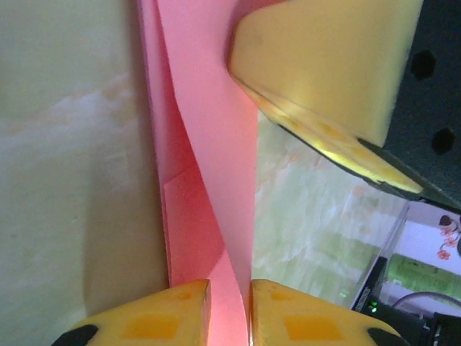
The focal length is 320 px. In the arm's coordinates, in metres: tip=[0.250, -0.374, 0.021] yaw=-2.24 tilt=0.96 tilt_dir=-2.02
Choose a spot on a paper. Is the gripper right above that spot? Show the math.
Paper: pixel (210, 127)
Where the gripper would land: (230, 274)
Offset right in the image ≈ -0.005 m
Offset up in the image ≈ 0.045 m
Image right, in the arm's axes = (cos(yaw), sin(yaw)) = (cos(-2.24), sin(-2.24)) = (-0.620, -0.784)
Image up, in the arm's axes = (-sin(yaw), cos(yaw)) = (0.784, -0.620)
Move = offset right × image right + offset up × image up = -0.005 × (-0.620, -0.784) + 0.045 × (0.784, -0.620) = (0.038, -0.024) m
New position = tip + move = (0.250, -0.374) + (0.038, -0.024) = (0.288, -0.398) m
Distance to move = √(0.038² + (-0.024)²) = 0.045 m
Lined up (within 0.02 m)? 0.045 ≥ 0.02, so no
